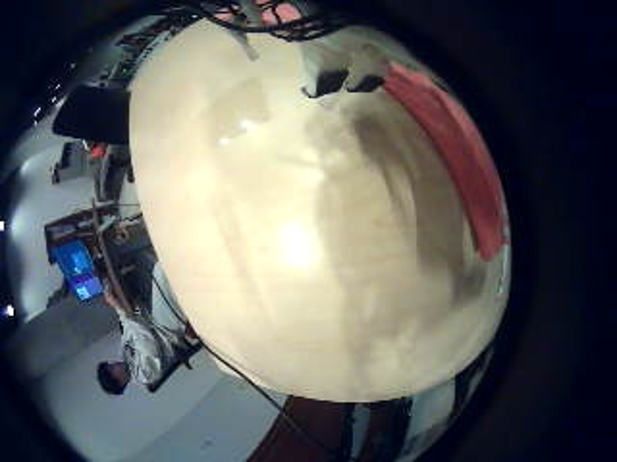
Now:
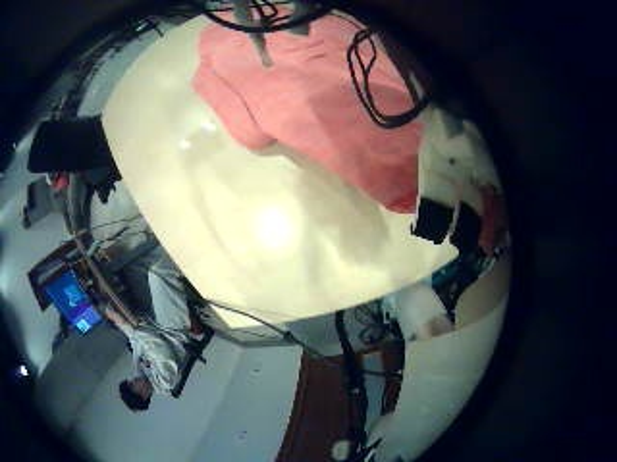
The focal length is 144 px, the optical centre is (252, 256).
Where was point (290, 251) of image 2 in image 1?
[332, 345]
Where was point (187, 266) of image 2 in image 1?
[183, 295]
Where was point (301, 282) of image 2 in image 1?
[327, 376]
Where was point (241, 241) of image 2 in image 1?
[260, 305]
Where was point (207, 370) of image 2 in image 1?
[191, 371]
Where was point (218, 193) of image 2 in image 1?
[240, 219]
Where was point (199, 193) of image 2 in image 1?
[210, 209]
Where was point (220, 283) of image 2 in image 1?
[218, 333]
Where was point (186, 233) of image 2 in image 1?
[184, 259]
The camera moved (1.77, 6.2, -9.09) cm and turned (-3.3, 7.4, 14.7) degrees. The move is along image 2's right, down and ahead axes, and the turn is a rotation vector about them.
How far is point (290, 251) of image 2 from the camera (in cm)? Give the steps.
Match in image 1: (332, 345)
Lens distortion: too large to triangulate
Estimated depth ~ 21.0 cm
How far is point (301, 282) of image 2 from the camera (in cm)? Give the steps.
Match in image 1: (327, 376)
Lens distortion: too large to triangulate
Estimated depth ~ 23.0 cm
